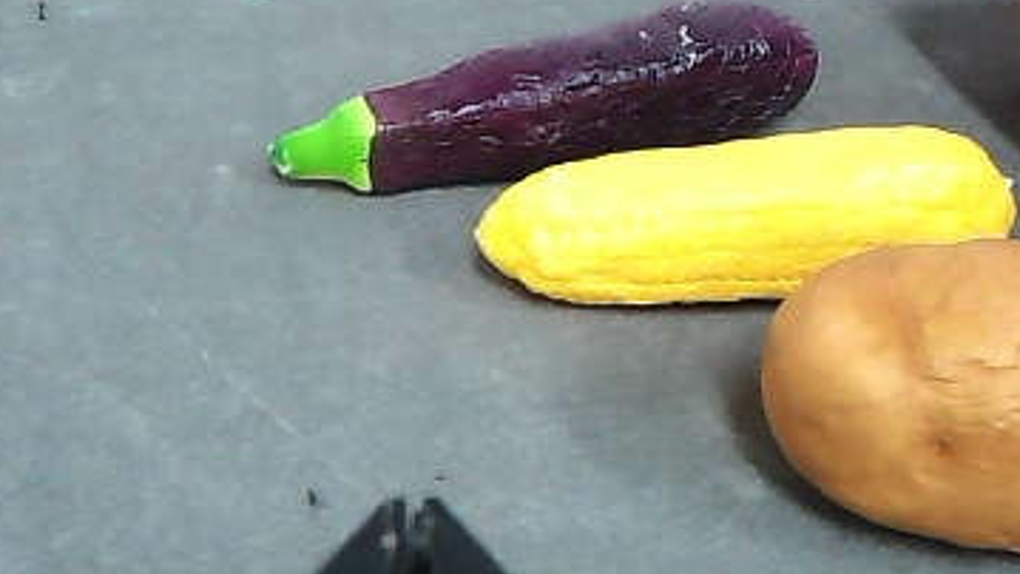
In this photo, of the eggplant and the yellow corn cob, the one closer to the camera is the yellow corn cob.
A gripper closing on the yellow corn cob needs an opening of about 4.2 centimeters.
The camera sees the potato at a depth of 23.9 centimeters.
